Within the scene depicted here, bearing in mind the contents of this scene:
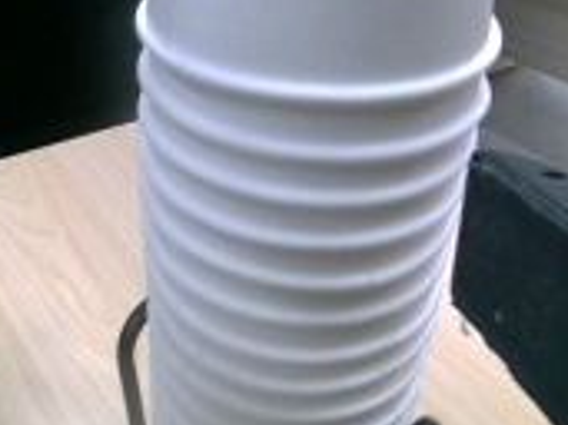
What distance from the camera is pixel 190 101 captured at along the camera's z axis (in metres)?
0.163

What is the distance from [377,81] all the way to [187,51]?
1.64 inches

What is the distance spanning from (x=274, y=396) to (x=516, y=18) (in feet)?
5.441

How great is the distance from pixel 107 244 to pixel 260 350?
315mm

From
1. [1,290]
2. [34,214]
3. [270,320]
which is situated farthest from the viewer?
[34,214]

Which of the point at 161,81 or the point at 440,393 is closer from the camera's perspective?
the point at 161,81

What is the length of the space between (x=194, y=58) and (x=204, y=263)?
0.179ft

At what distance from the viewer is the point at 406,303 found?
19.7 centimetres

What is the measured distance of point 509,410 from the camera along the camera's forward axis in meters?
0.420

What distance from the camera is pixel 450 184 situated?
183 millimetres

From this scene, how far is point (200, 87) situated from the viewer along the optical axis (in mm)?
159

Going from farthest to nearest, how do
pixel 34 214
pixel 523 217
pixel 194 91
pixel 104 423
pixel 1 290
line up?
pixel 34 214 → pixel 1 290 → pixel 104 423 → pixel 194 91 → pixel 523 217

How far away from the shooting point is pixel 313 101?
0.152 m

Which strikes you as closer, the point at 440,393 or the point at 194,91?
the point at 194,91

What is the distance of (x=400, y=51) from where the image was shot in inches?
6.04

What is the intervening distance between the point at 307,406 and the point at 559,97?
1.935 meters

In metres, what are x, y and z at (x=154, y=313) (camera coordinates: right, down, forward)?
(-0.040, 0.031, 0.219)

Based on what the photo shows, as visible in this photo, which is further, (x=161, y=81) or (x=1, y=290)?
(x=1, y=290)

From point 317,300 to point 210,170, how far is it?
0.042 meters

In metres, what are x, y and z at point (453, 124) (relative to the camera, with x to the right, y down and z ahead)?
(0.036, -0.020, 0.170)

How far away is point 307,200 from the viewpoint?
165mm

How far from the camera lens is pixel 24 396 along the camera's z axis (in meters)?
0.382

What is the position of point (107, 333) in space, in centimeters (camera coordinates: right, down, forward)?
(-10.5, 7.2, 42.6)
